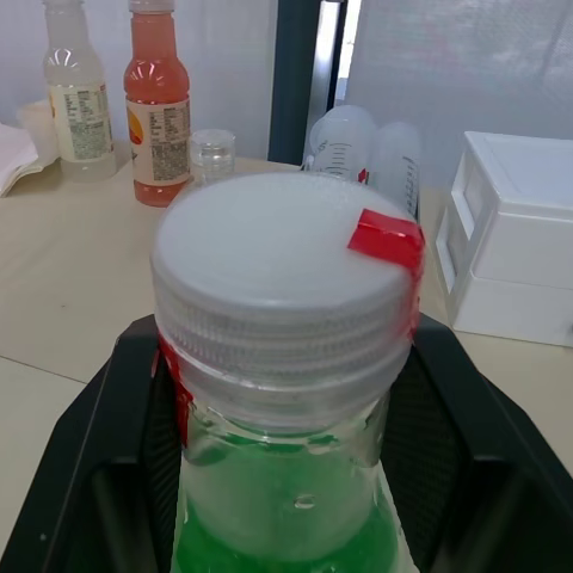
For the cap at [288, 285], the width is 3.4 cm.
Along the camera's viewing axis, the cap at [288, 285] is 5.6 cm out.
